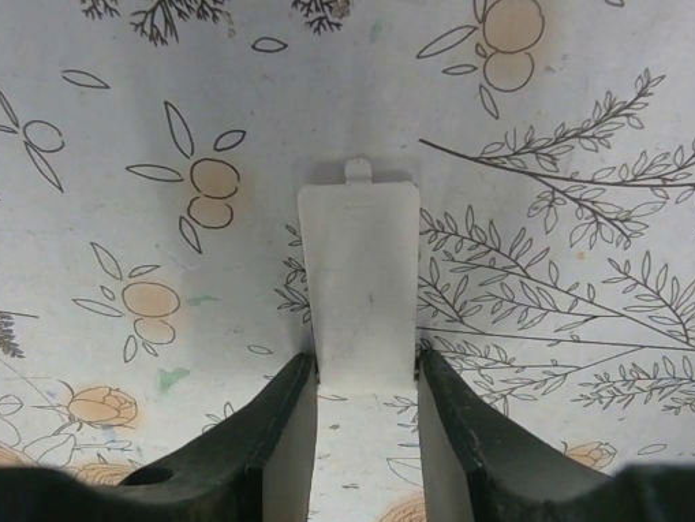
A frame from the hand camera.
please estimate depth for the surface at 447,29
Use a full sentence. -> The surface at 447,29 sits 0.100 m from the camera.
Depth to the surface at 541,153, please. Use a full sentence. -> The range from the camera to the surface at 541,153 is 0.113 m.
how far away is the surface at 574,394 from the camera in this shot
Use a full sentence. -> The surface at 574,394 has a depth from the camera of 0.157 m.
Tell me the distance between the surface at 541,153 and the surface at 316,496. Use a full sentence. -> The straight-line distance between the surface at 541,153 and the surface at 316,496 is 0.131 m.
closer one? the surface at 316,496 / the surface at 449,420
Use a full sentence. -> Measured from the camera, the closer of the surface at 316,496 and the surface at 449,420 is the surface at 449,420.
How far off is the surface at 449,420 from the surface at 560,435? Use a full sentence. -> Measured in 3D, the distance from the surface at 560,435 to the surface at 449,420 is 0.090 m.
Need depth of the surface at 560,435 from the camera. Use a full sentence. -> From the lens, the surface at 560,435 is about 0.168 m away.
